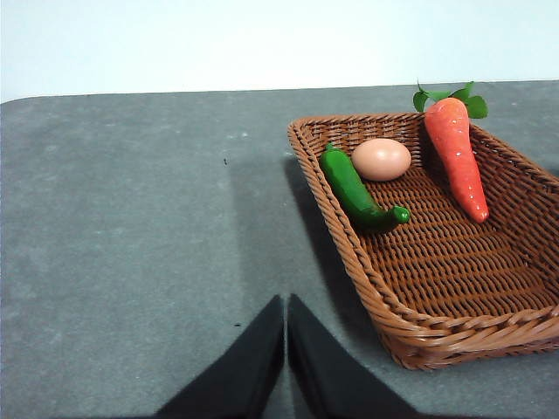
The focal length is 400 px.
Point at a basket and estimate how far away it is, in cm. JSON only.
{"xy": [455, 290], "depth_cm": 28.2}
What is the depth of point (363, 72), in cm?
73.2
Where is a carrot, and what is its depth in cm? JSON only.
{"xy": [447, 121], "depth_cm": 39.0}
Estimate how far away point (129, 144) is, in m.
0.506
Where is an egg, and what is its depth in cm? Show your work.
Pixel: (379, 159)
Edge pixels: (351, 159), (410, 159)
Size in the image = 410 - 351 = 59 px
Physical size ≈ 5.9 cm
Depth = focal length · physical size / size in the image = 400 · 5.9 / 59 = 40.0 cm
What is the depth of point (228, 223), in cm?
36.6
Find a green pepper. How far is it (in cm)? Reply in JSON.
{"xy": [363, 211], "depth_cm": 31.7}
